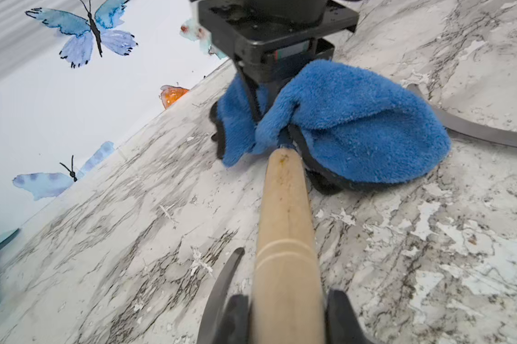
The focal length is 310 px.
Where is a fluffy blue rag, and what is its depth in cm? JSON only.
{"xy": [368, 130], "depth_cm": 19.6}
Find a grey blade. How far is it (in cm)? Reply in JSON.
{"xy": [213, 301], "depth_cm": 20.7}
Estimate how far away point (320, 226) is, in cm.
21.7
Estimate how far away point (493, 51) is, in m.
0.27
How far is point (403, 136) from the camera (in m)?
0.20
